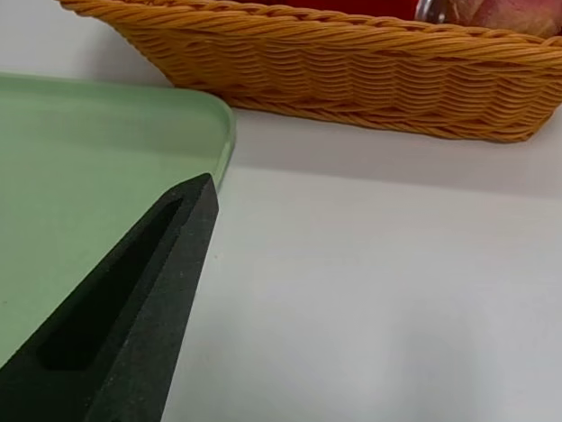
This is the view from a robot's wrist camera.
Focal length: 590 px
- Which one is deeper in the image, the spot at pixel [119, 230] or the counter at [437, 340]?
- The spot at pixel [119, 230], by depth.
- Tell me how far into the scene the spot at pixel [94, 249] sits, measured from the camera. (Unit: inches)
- The spot at pixel [94, 249] sits about 12.2 inches away.
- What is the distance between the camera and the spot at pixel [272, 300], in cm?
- 28.2 centimetres, roughly.
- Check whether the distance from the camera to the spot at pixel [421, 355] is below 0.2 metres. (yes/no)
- no
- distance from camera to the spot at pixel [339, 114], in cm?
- Depth: 35.6 centimetres.
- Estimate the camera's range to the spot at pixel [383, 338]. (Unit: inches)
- It's 10.3 inches away.
